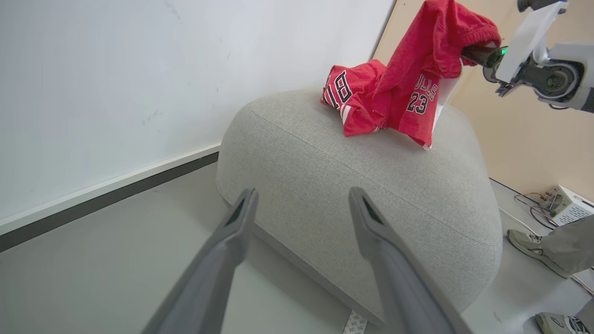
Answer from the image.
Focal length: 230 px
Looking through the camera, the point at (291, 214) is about 427 mm away.
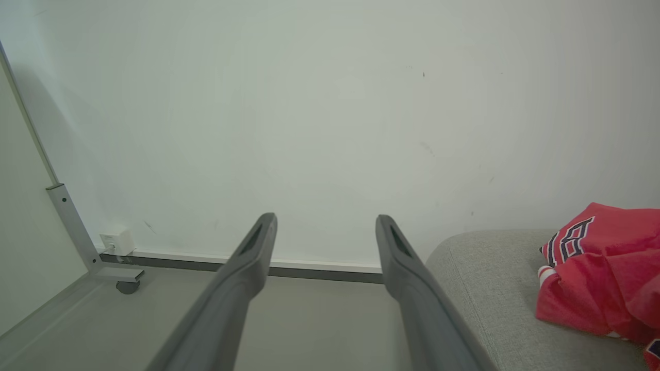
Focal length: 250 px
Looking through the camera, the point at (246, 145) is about 676 mm away.
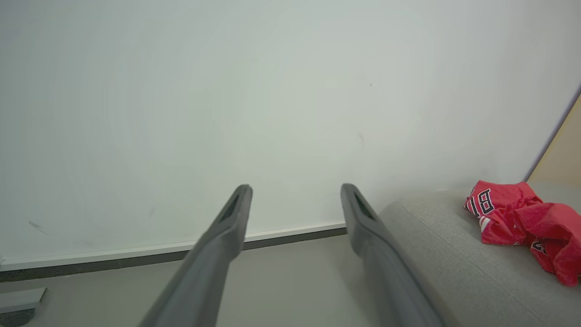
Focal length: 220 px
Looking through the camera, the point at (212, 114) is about 543 mm away.
